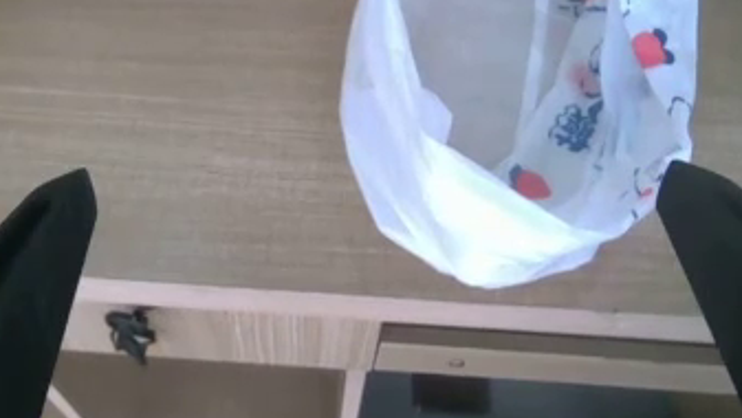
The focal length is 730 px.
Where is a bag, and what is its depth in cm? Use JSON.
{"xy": [527, 56], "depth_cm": 49.0}
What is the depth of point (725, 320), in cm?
10.7
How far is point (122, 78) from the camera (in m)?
0.475
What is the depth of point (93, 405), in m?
0.789
